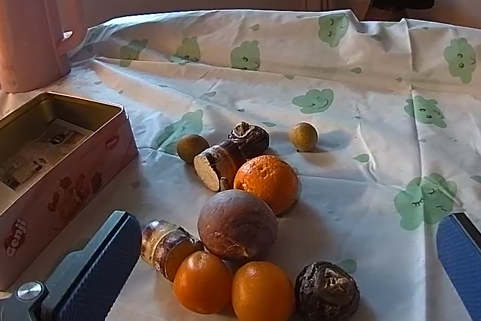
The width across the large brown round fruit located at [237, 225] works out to 5 cm.
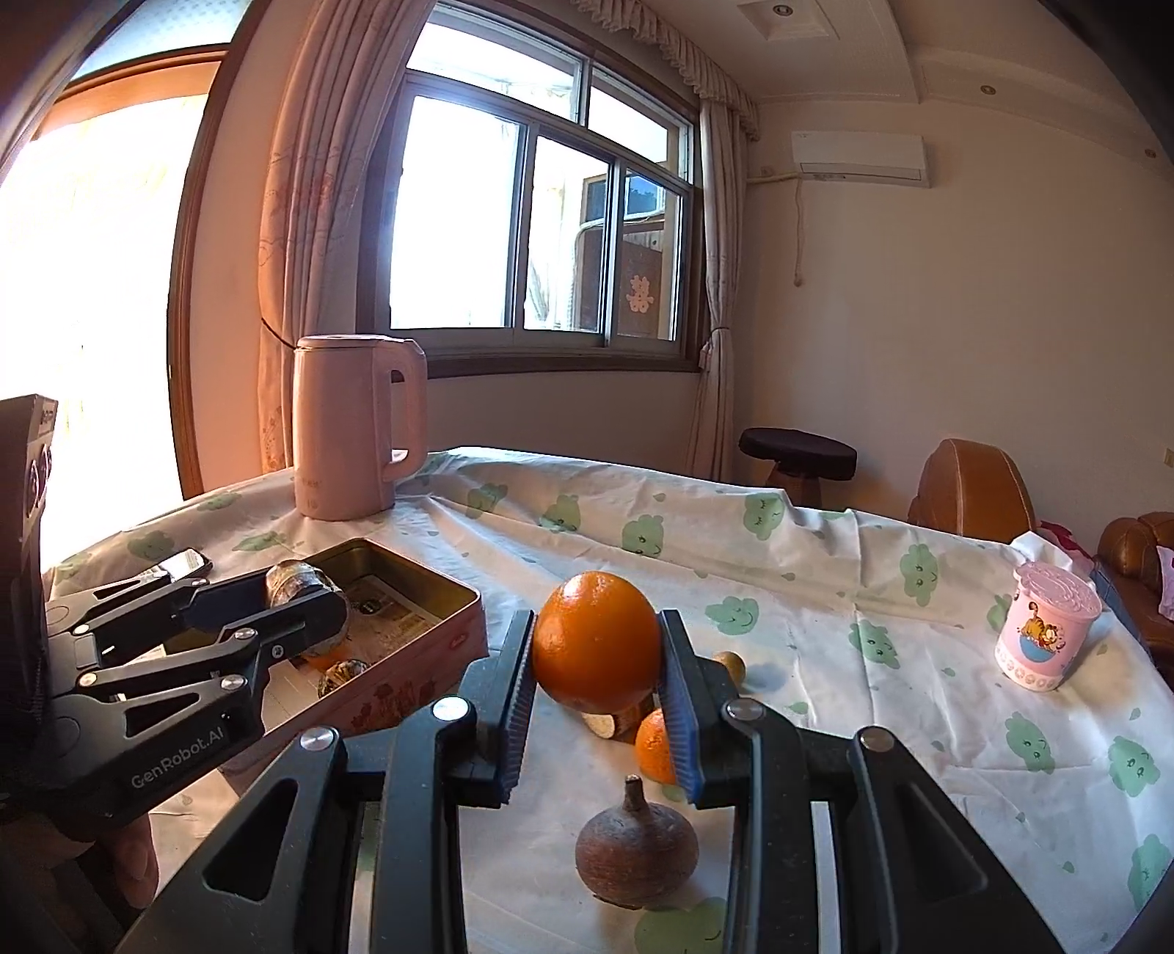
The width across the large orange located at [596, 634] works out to 3 cm.
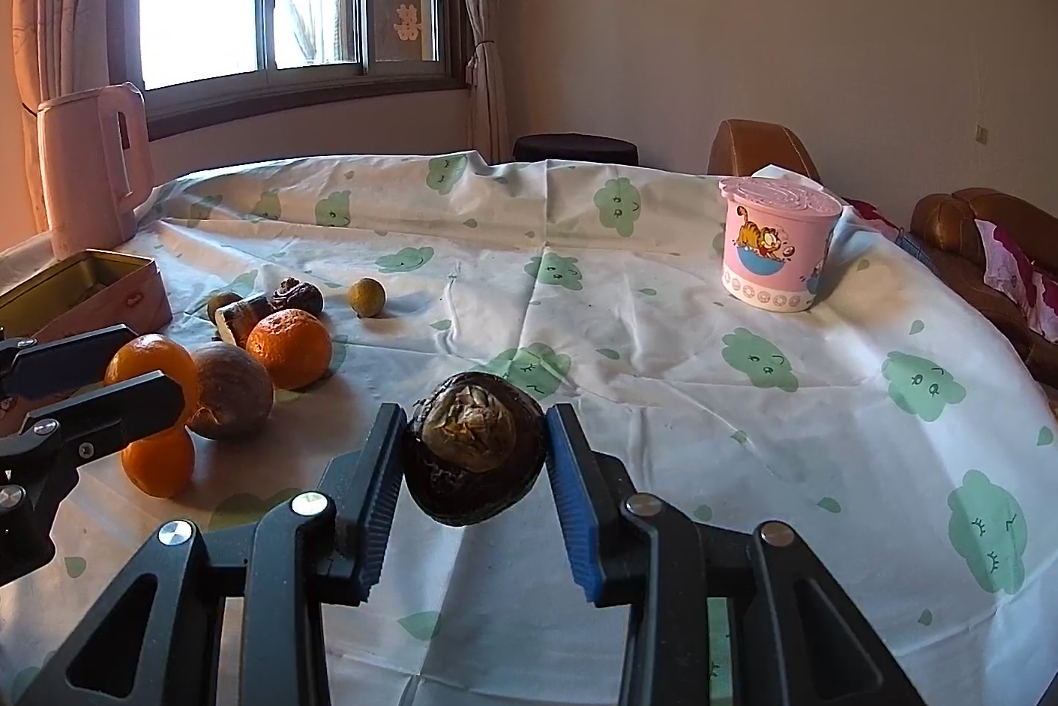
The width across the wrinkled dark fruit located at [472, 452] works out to 4 cm.
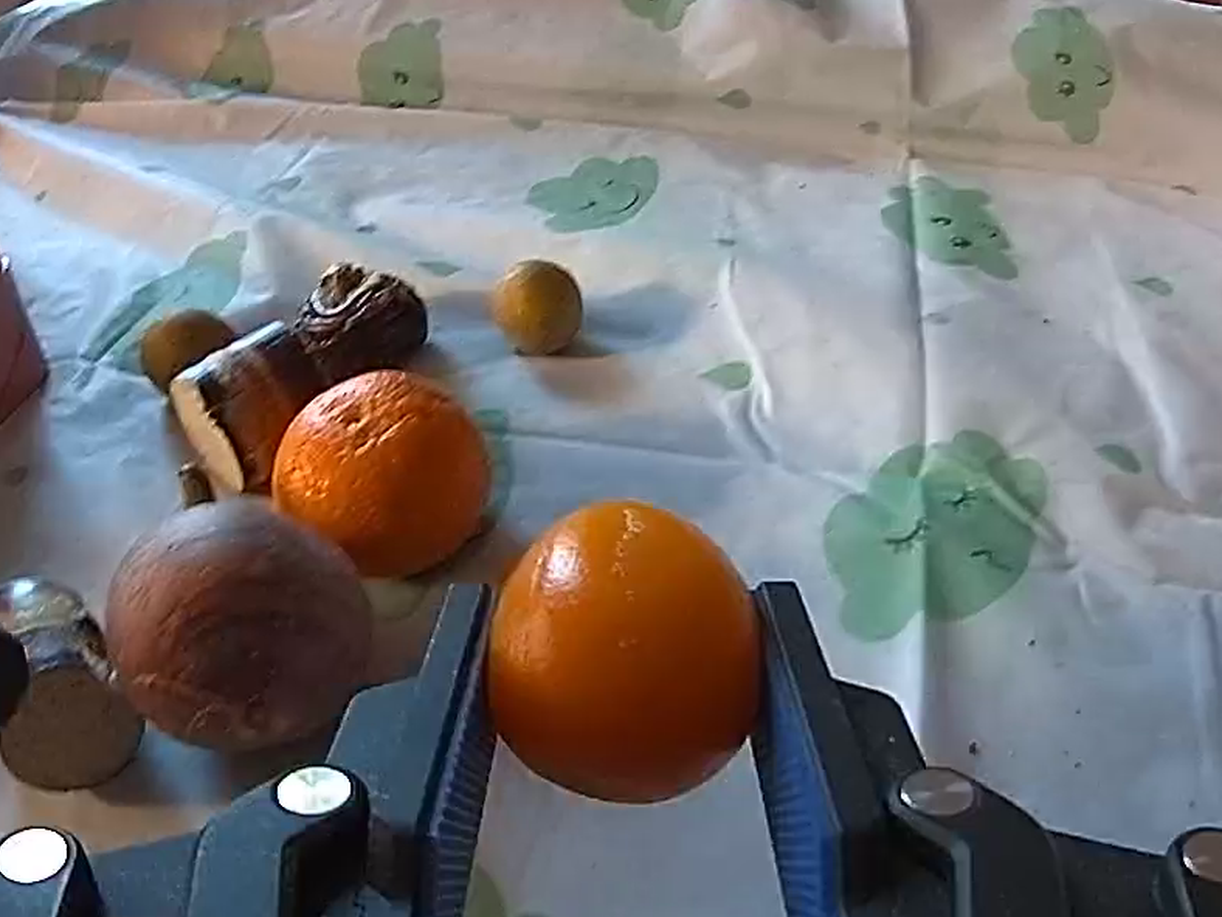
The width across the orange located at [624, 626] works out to 3 cm.
